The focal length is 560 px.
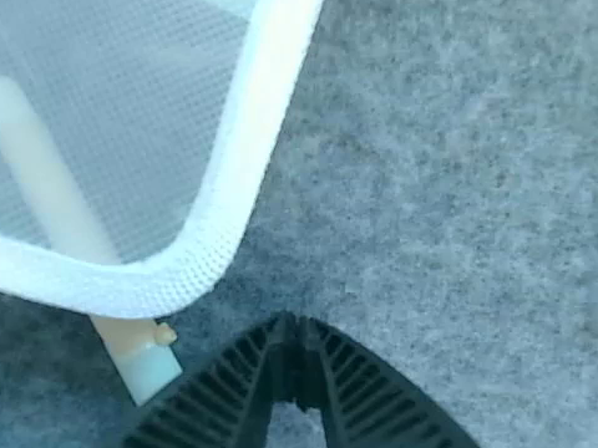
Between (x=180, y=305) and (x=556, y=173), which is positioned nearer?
(x=180, y=305)

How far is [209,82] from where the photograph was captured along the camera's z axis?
14.8cm

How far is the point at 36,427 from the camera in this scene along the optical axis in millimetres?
136

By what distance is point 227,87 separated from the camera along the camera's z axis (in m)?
0.147

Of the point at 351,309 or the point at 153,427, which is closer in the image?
the point at 153,427

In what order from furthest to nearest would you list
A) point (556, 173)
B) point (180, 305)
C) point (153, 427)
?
point (556, 173), point (180, 305), point (153, 427)

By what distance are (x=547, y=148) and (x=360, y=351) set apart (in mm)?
74

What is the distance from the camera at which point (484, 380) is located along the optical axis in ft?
0.430

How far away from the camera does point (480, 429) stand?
0.130 m

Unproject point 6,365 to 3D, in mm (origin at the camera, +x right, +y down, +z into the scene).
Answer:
(-70, 34, 140)

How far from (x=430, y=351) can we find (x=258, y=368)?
4.7cm

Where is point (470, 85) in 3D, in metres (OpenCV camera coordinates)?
(0.045, -0.036, 0.144)

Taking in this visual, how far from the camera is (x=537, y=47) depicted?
14.4cm

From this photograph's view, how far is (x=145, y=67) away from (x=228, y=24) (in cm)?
2.5

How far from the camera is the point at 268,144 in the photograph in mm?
115

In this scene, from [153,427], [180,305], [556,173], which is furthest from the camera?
[556,173]

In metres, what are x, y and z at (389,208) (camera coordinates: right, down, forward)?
(0.023, -0.004, 0.140)

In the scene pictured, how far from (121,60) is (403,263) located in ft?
0.294

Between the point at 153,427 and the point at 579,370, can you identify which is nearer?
the point at 153,427

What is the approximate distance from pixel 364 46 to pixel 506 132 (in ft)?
0.142

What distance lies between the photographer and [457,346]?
0.133 metres

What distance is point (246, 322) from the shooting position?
5.40 inches

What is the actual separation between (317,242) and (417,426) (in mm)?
59
